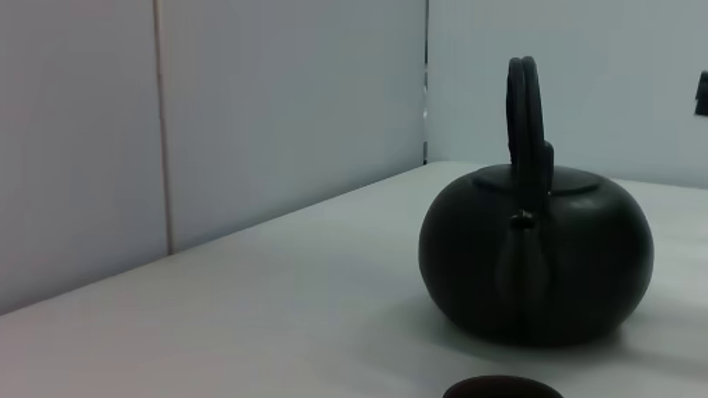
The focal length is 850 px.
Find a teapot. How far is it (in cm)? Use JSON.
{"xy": [537, 272], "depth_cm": 42.4}
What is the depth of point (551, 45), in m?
0.885
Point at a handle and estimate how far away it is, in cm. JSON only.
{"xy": [527, 115], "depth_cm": 44.3}
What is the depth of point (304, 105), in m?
0.760
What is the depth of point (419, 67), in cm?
93.3
